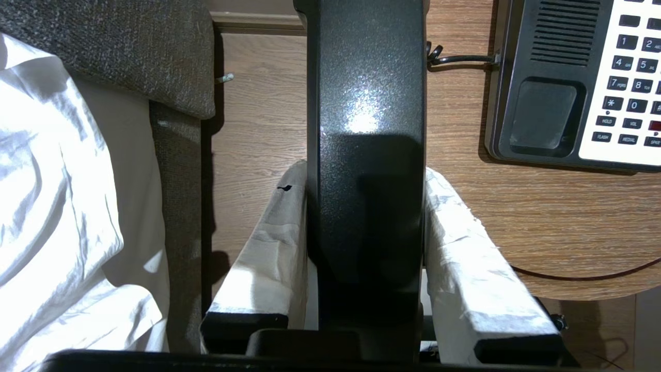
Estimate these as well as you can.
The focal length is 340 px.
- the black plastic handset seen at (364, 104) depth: 3.4 inches
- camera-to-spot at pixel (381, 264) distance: 3.5 inches
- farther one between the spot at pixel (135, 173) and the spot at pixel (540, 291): the spot at pixel (135, 173)
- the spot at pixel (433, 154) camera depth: 12.3 inches
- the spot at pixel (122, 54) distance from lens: 14.9 inches
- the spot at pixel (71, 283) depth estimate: 12.1 inches
